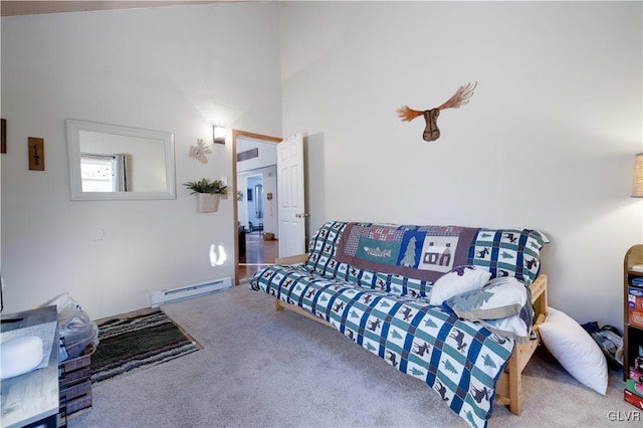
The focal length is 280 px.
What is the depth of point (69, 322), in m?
1.451
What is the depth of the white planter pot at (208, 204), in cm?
322.5
